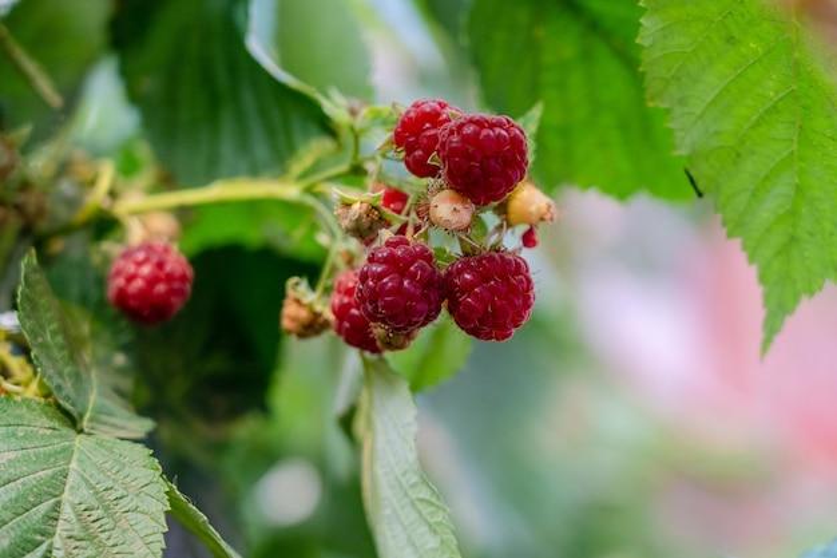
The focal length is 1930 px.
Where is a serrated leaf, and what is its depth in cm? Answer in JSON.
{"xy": [71, 360], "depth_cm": 40.8}
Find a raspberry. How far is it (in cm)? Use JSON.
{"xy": [400, 285], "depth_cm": 35.9}
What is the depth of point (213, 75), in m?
0.52
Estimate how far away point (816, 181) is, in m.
0.39
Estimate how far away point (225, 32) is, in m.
0.52
